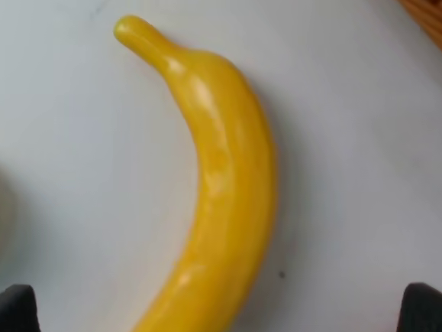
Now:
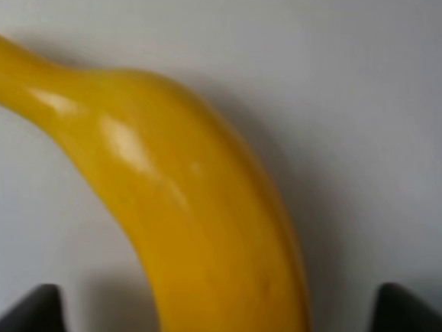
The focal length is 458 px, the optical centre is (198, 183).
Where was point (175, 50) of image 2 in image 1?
[226, 53]
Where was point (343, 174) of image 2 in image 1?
[302, 137]
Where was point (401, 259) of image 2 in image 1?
[327, 193]
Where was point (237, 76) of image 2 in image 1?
[255, 73]
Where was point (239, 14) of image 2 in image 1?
[261, 42]
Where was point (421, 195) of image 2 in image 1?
[342, 158]
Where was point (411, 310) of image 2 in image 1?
on the gripper
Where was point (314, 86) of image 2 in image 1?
[294, 86]
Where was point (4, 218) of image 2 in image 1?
[118, 122]
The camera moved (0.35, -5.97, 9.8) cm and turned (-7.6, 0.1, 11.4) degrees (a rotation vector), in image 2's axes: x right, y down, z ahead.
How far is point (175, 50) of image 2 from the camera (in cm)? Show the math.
In image 1: (226, 53)
Lens distortion: small
With the camera's turn undone = (226, 53) rotated by (7.6, -0.1, -11.4) degrees = (193, -18)
Disparity in y = -18 - 50 = -68 px
Pixels from centre = -18 - 183 = -201 px
Depth = (focal length × move down - pixels from centre × move ahead) / disparity = (458 × (-5.97) - (-201) × 9.8) / (-68) = (-2734.26 - (-1969.8)) / (-68) = -764.46 / (-68) = 11.2 cm
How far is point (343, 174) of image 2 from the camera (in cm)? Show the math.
In image 1: (302, 137)
Lens distortion: small
With the camera's turn undone = (302, 137) rotated by (7.6, -0.1, -11.4) degrees = (286, 55)
Disparity in y = 55 - 174 = -119 px
Pixels from centre = 55 - 183 = -128 px
Depth = (focal length × move down - pixels from centre × move ahead) / disparity = (458 × (-5.97) - (-128) × 9.8) / (-119) = (-2734.26 - (-1254.4)) / (-119) = -1479.86 / (-119) = 12.4 cm
